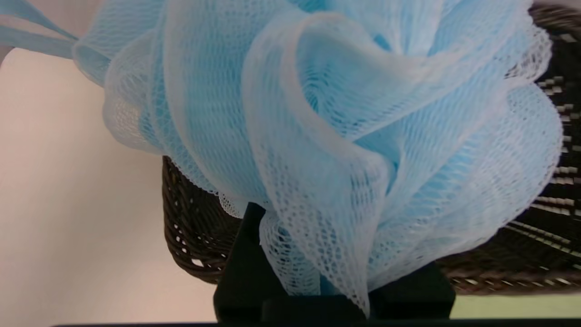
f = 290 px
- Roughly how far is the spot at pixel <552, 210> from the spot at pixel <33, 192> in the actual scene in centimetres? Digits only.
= 45.9
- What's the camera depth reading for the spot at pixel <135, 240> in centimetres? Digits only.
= 28.1
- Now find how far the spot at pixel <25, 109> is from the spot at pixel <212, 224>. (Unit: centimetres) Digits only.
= 25.5
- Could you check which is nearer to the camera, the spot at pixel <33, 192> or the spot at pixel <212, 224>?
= spot at pixel <212, 224>
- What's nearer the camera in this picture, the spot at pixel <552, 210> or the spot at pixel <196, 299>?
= spot at pixel <552, 210>
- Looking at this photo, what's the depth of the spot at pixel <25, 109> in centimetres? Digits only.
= 29.9
